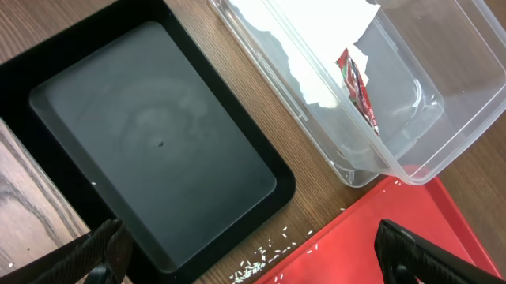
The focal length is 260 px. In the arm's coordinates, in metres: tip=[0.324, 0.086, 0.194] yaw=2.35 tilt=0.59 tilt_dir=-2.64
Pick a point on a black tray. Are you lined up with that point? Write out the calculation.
Black tray: at (158, 135)
Where the gripper would land: (220, 190)
Offset right in the picture ≈ -0.071 m
Offset up in the picture ≈ 0.062 m
Picture right, in the arm's axes = (cos(yaw), sin(yaw)) = (cos(2.35), sin(2.35)) = (-0.703, 0.711)
Picture up, in the arm's axes = (-sin(yaw), cos(yaw)) = (-0.711, -0.703)
Move = offset right * picture right + offset up * picture up = -0.071 * (-0.703, 0.711) + 0.062 * (-0.711, -0.703) = (0.006, -0.094) m
New position = tip + move = (0.324, 0.086) + (0.006, -0.094) = (0.330, -0.008) m
Distance to move = sqrt(0.006^2 + (-0.094)^2) = 0.094 m
Lined up (within 0.02 m)? 0.094 >= 0.02, so no
